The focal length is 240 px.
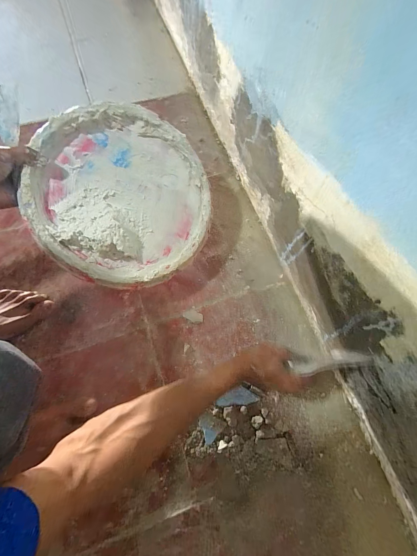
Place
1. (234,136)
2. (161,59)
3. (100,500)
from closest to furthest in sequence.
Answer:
(100,500) < (234,136) < (161,59)

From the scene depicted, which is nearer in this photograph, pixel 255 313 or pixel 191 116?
pixel 255 313

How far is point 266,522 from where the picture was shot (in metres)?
0.387

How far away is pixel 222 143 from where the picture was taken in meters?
0.623

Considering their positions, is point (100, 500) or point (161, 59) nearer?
point (100, 500)

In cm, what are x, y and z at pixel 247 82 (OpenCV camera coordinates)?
(7.0, -34.5, 42.7)

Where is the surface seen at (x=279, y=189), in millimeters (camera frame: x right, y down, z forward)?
(129, -161, 440)

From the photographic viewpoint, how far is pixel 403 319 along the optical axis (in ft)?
0.927

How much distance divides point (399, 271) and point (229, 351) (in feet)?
0.997

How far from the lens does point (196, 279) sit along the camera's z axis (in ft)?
1.703

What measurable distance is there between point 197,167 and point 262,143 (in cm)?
12.7

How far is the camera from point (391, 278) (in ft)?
0.917

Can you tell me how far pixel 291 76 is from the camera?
318 millimetres

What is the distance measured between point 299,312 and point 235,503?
34.3cm

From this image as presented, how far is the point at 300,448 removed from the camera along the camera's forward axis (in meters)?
0.423

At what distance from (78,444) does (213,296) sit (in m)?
0.316

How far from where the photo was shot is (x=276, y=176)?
0.442m

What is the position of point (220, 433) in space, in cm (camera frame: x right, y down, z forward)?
(2.1, 27.0, 42.2)

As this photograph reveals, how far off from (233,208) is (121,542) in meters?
0.635

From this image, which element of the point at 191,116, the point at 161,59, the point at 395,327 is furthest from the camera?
the point at 161,59

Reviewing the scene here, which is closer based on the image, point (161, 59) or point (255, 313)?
point (255, 313)

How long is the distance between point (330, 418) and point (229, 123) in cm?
63.5

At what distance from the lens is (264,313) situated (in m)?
0.494
